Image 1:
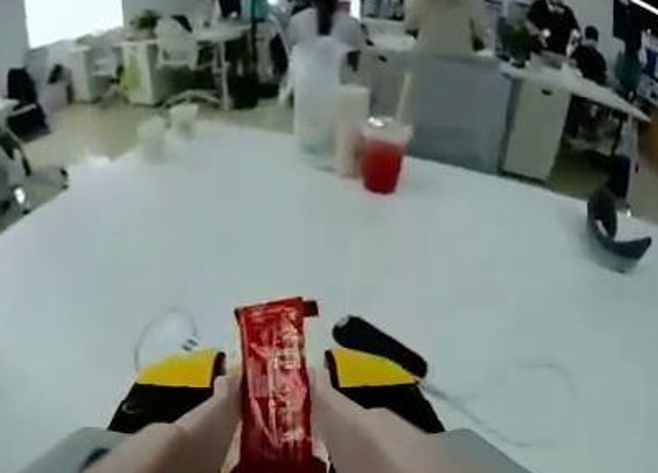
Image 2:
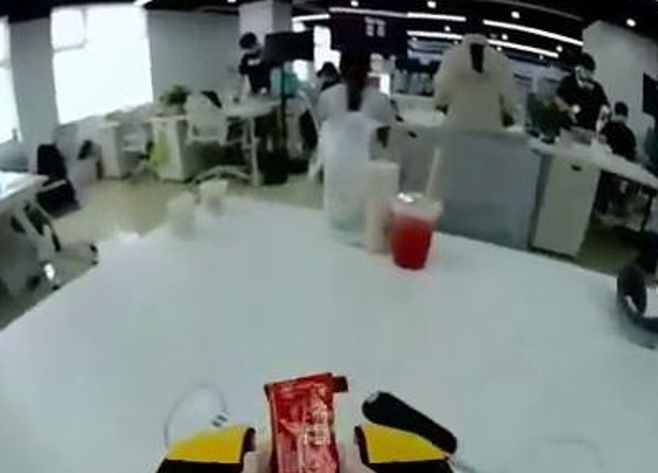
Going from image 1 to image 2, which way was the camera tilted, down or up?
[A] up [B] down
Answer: A
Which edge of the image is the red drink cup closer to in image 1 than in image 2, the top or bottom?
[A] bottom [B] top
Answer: B
